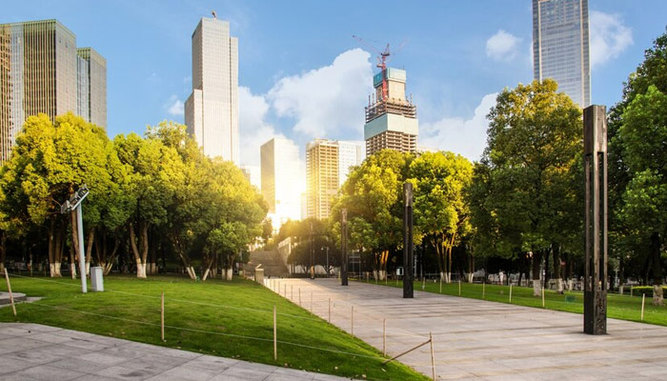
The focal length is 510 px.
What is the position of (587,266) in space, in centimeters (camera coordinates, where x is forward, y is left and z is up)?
(2048, -1022, -305)

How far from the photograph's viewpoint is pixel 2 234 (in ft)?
163

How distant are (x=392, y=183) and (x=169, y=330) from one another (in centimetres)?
4273

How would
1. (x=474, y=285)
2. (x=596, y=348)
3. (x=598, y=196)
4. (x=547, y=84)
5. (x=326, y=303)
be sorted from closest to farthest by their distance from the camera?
(x=596, y=348), (x=598, y=196), (x=326, y=303), (x=547, y=84), (x=474, y=285)

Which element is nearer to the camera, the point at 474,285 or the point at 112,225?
the point at 112,225

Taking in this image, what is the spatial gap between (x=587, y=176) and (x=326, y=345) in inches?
506

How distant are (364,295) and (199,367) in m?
27.4

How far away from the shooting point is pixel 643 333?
1930cm

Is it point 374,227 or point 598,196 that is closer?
point 598,196

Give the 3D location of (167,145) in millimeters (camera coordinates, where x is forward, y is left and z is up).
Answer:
(47562, 15533, 4228)

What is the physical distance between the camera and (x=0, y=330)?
44.1 ft

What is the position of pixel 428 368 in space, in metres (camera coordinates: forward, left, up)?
(14.07, -2.62, -4.91)

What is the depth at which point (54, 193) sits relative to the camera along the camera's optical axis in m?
37.4

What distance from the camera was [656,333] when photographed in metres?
19.2

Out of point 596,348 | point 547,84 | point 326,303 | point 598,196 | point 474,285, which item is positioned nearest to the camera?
point 596,348

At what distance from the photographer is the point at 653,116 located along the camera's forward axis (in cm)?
2761

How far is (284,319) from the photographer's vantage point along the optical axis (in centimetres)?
1948

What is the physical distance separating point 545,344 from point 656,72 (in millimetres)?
22455

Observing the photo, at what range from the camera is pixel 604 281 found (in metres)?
20.1

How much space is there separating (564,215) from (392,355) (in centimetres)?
2279

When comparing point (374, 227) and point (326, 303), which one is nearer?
point (326, 303)

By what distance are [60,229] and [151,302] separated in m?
28.4

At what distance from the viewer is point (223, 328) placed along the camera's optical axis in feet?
51.1
